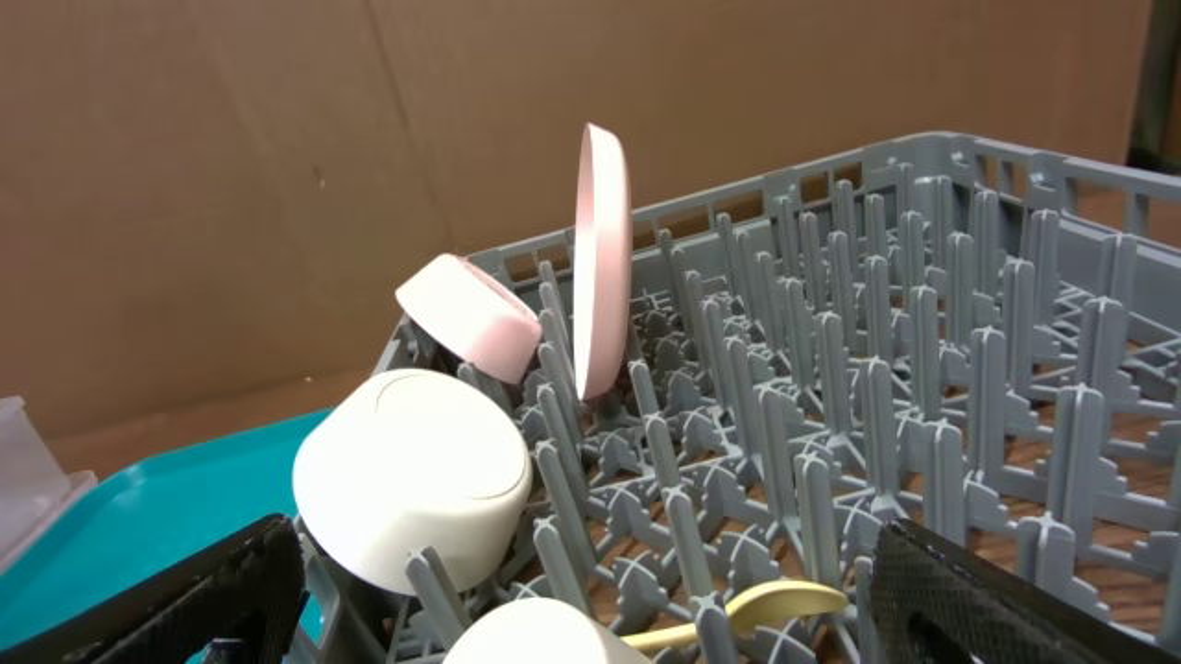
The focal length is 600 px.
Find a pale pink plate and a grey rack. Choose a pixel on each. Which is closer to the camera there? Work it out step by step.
Pale pink plate: at (604, 196), depth: about 33.5 cm
Grey rack: at (846, 279), depth: about 45.2 cm
Comparison: 33.5 < 45.2
Answer: pale pink plate
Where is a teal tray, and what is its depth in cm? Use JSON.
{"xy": [194, 491], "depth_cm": 51.4}
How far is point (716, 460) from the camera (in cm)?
35.5
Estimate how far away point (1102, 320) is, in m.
0.265
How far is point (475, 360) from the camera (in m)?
0.417
